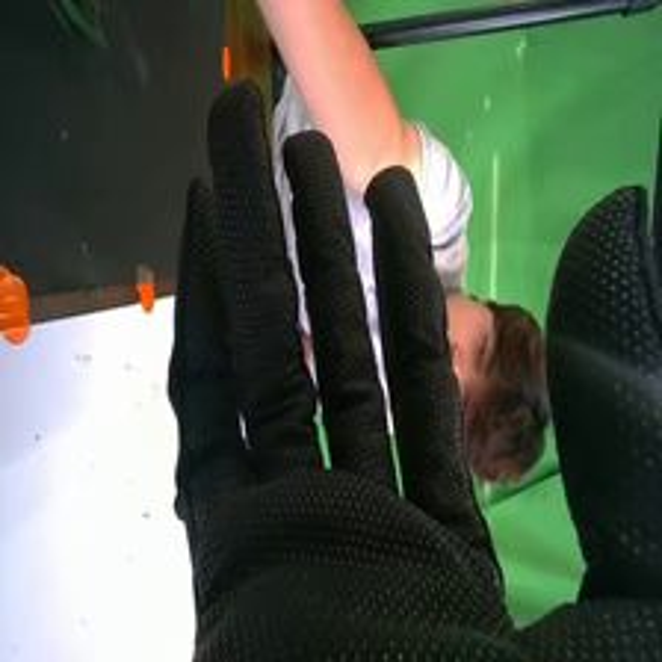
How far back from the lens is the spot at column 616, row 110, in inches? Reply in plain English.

In camera coordinates, the spot at column 616, row 110 has a depth of 45.4in.

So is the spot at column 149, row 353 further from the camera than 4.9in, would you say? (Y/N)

Y.

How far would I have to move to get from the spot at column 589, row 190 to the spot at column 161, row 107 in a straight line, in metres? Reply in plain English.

The vector from the spot at column 589, row 190 to the spot at column 161, row 107 has a length of 1.408m.

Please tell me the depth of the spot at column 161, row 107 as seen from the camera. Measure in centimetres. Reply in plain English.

The z-distance from the camera to the spot at column 161, row 107 is 23.8cm.

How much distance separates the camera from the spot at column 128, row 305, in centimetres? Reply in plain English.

Relative to the camera, the spot at column 128, row 305 sits at a depth of 20.6cm.

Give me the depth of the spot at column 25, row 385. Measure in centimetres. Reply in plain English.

The spot at column 25, row 385 sits 14.8cm from the camera.

